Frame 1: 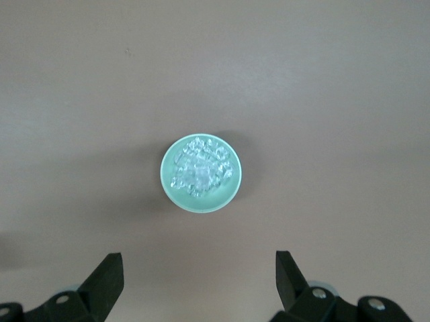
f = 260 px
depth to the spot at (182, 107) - 18.1 inches.
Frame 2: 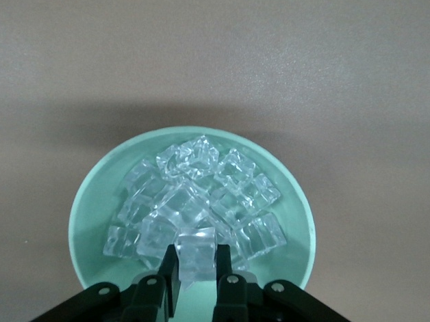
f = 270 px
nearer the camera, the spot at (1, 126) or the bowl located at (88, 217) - The bowl located at (88, 217).
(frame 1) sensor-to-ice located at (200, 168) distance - 17.9 inches.
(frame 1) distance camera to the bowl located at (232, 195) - 17.3 inches.
